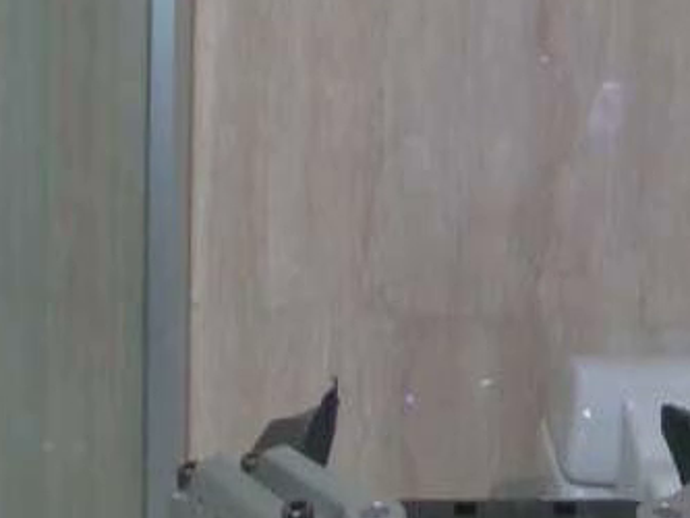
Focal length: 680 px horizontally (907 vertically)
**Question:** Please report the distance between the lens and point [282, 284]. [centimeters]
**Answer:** 70.2 centimeters

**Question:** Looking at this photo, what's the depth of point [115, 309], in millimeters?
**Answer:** 701 millimeters

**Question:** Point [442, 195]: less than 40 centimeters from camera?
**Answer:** Nope

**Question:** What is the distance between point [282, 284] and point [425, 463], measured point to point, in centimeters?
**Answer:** 19.8 centimeters

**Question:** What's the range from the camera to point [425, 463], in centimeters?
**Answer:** 68.7 centimeters

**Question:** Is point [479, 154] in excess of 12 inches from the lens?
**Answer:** Yep

